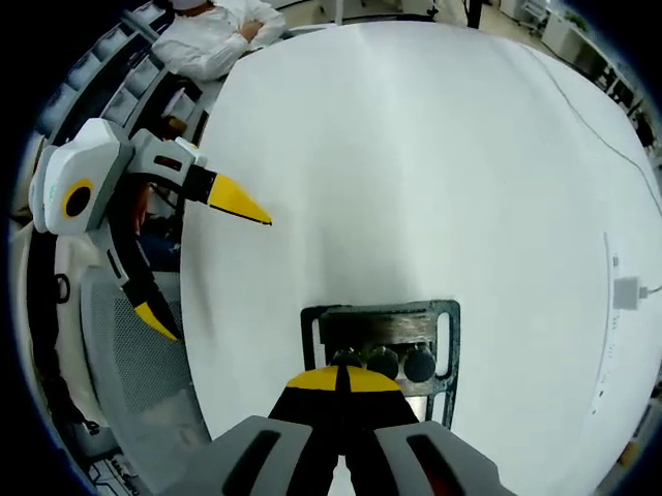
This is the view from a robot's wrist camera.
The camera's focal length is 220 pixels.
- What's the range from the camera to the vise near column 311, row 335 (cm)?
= 19
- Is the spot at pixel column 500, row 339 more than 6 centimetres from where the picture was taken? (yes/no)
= Yes.
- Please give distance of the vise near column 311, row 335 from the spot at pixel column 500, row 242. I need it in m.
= 0.19
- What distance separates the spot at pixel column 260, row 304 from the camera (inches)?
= 8
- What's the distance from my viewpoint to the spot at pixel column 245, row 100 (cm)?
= 25
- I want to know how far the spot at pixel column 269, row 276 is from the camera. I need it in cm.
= 21
